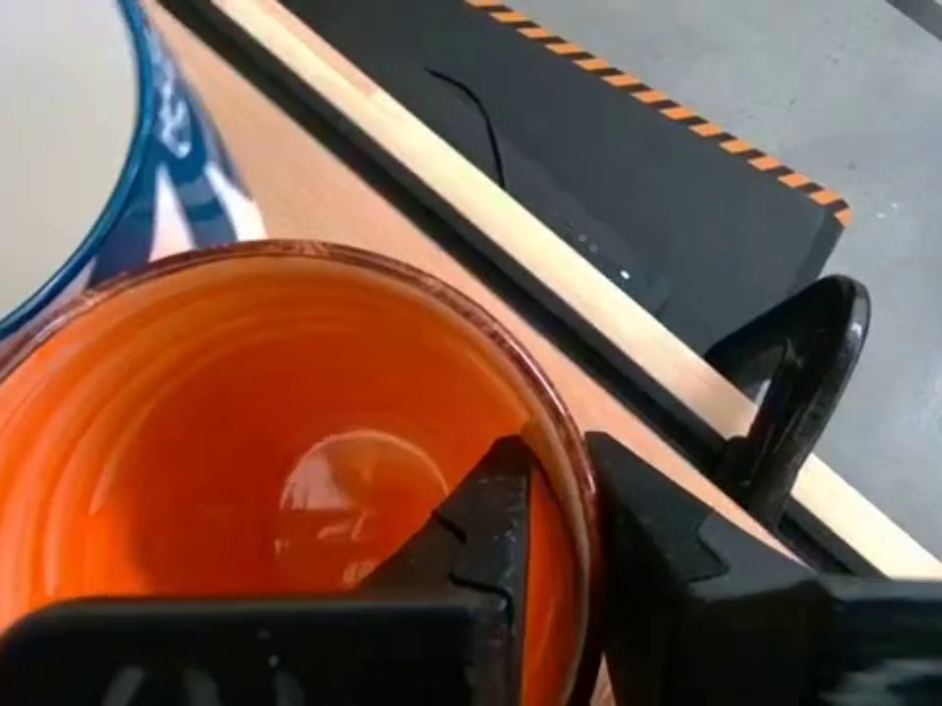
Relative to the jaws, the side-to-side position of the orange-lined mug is 6.3 centimeters to the left.
